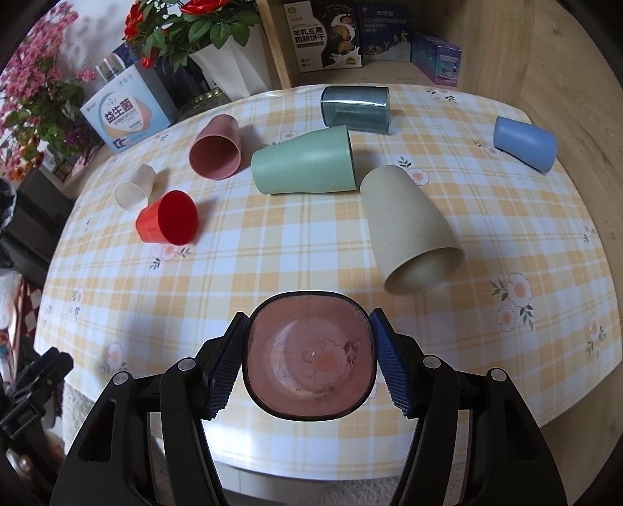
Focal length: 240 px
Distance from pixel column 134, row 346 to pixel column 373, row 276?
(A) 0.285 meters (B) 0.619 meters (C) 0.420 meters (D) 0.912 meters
A
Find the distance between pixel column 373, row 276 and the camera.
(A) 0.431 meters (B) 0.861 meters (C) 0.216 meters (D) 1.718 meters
C
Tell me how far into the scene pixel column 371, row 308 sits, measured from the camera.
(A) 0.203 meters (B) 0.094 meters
A
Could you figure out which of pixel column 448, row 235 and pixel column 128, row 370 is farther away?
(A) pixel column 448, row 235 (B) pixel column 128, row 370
B
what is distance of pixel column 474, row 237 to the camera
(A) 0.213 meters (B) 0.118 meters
A
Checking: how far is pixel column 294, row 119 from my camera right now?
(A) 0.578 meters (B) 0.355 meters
B
